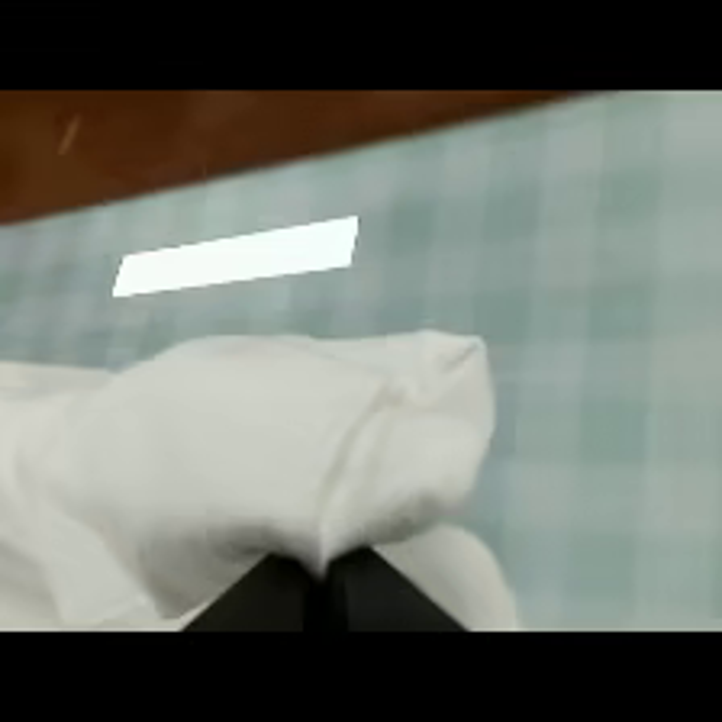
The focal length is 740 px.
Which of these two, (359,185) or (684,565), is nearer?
(684,565)

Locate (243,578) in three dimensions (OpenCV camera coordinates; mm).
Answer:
(-15, 37, 155)

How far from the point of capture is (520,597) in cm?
43.9

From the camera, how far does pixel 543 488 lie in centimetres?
45.4

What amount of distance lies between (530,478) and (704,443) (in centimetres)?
9.8

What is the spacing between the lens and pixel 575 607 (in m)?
0.424

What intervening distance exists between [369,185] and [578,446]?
27.3 cm

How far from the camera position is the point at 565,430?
18.06 inches

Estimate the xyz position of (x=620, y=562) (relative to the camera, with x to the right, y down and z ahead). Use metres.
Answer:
(0.174, 0.091, 0.420)

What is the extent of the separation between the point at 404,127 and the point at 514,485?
0.318m

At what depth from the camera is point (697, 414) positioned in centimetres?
42.6

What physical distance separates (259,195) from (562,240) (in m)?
0.268

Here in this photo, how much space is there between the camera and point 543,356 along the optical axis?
481 mm

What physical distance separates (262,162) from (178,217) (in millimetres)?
92

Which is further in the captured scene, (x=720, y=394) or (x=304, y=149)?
(x=304, y=149)

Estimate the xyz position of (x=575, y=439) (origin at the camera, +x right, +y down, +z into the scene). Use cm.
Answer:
(16.1, 2.4, 45.4)

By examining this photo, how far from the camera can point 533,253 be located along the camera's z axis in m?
0.509

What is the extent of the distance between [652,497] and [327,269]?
295mm

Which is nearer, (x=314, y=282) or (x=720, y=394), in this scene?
(x=720, y=394)

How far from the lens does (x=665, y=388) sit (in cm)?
43.8

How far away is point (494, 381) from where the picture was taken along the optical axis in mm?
491
